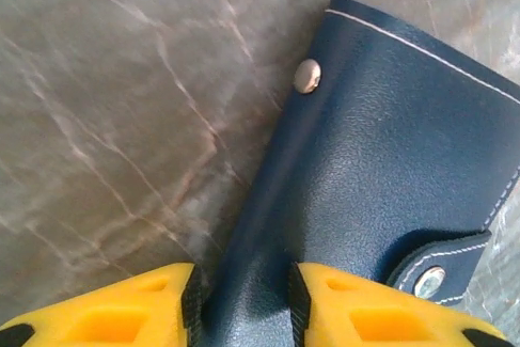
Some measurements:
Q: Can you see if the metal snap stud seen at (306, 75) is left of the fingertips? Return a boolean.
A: False
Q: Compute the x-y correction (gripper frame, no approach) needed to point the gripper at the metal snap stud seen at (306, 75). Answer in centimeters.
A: 1.1 centimeters to the right; 4.6 centimeters up.
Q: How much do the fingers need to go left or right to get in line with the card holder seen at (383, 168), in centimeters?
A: 2.8 centimeters to the right.
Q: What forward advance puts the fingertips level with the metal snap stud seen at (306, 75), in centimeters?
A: 0.7 centimeters.
